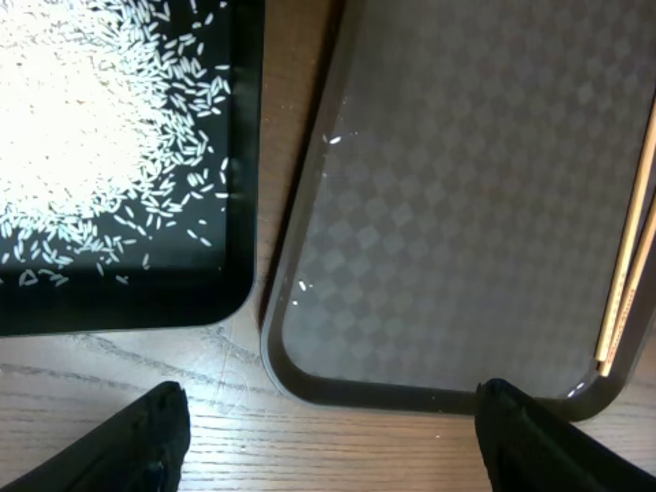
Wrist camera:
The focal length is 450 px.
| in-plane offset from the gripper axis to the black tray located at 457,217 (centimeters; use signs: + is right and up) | [8.2, -3.6] |
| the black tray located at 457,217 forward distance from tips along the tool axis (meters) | 0.192 |
